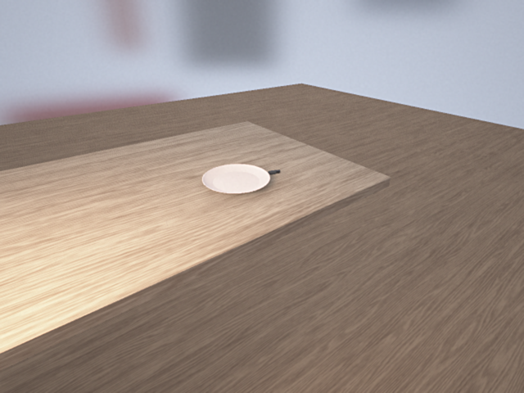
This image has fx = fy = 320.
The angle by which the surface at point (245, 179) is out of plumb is 90°.
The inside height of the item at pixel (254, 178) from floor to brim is 1.0 cm.
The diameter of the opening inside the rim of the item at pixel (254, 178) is 15.9 cm.
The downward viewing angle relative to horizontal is 29°.
